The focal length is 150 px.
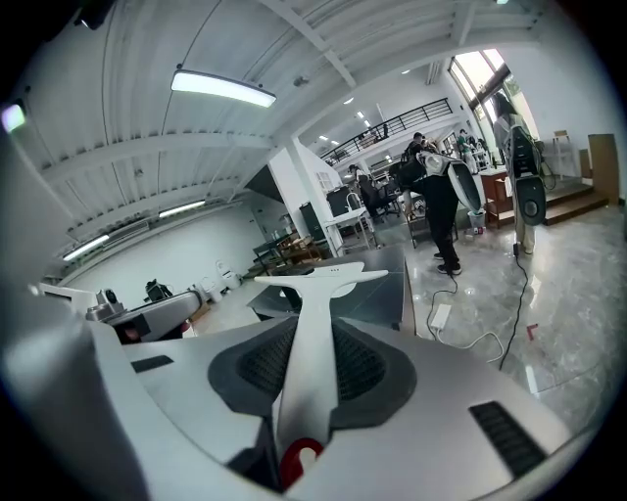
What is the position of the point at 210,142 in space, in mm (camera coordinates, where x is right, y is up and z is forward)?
(-1597, 1595, 1710)

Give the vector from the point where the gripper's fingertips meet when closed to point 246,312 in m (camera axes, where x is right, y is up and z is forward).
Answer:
(-1.300, -1.215, 2.453)

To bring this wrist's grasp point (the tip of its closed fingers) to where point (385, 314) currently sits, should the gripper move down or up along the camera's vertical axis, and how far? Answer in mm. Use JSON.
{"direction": "down", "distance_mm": 133}

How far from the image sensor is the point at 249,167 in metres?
3.248

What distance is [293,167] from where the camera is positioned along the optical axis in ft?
11.608

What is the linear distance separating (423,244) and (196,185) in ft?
16.193

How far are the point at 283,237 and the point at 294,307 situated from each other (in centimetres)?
296.2

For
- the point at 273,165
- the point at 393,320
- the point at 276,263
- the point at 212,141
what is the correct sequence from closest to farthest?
the point at 393,320 < the point at 212,141 < the point at 273,165 < the point at 276,263

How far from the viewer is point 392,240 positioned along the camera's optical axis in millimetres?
2577

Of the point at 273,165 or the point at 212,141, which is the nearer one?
the point at 212,141

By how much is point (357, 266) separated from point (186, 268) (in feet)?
16.446

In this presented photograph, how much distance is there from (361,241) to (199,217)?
4.796m

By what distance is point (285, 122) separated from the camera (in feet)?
7.674

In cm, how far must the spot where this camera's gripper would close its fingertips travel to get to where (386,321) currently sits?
33.5

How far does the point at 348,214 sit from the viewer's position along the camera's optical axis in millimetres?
2582

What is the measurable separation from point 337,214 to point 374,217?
97.4 cm

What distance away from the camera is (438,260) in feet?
4.999

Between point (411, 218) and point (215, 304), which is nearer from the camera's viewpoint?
point (411, 218)

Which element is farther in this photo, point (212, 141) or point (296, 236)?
point (296, 236)

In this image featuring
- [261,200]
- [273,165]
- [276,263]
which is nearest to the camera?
[273,165]

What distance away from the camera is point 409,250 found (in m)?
2.093

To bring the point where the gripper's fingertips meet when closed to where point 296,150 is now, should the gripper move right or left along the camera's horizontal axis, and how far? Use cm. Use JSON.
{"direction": "left", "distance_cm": 34.5}

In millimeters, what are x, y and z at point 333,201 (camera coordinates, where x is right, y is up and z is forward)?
(401, 969, 3066)

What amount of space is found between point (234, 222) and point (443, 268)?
19.105 feet

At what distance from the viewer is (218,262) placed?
438.7cm

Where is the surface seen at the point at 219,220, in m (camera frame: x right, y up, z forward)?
(-3.317, 0.908, 4.651)

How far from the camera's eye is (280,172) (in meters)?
3.377
